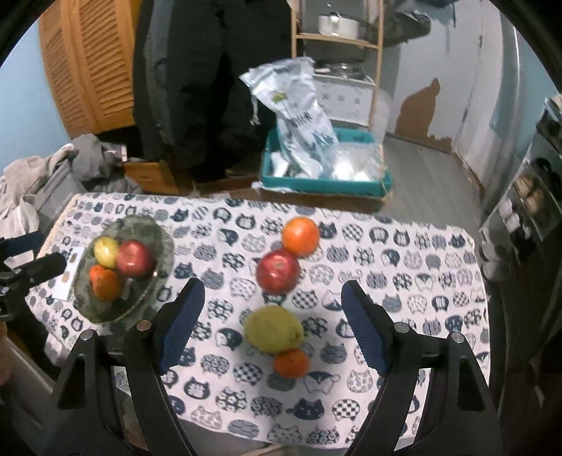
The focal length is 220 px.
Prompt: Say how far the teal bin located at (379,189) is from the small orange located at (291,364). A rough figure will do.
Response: 470 mm

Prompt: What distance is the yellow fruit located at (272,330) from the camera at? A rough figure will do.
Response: 244 mm

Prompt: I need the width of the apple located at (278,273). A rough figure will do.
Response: 66 mm

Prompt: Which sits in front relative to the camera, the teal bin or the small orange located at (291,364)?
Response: the small orange

